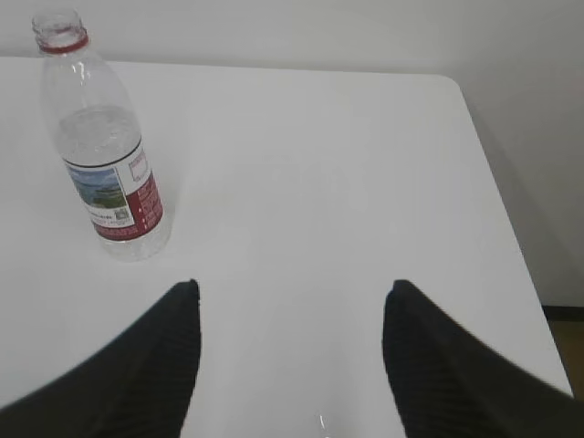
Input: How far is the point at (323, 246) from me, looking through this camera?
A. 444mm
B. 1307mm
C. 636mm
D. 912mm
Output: A.
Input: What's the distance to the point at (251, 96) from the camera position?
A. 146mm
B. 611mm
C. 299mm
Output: B.
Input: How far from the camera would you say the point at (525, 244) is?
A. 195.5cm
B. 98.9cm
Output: B.
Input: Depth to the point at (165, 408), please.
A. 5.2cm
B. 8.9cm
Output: B.
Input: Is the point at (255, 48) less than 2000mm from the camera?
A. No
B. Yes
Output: B.
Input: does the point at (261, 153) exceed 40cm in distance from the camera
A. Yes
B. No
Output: A.
